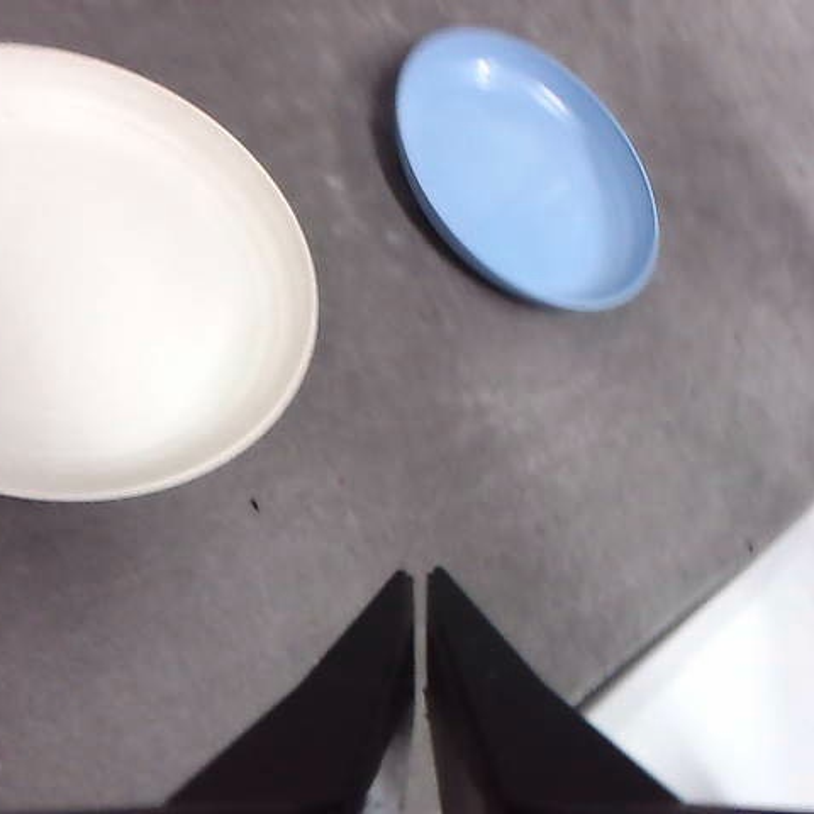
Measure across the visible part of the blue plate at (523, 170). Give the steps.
Actual size ≈ 20.0 cm
Edge pixels: (414, 47), (633, 294)
Size in the image = √((633 − 414)² + (294 − 47)²) = 330 px
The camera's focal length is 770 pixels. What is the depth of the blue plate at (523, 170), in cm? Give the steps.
Distance = focal length × actual size / size in the image = 770 × 20.0 / 330 = 46.7 cm
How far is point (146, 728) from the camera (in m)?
0.28
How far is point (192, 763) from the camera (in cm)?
28.2
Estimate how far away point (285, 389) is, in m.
0.33
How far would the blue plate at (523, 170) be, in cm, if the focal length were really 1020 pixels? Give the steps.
Distance = focal length × actual size / size in the image = 1020 × 20.0 / 330 = 61.8 cm
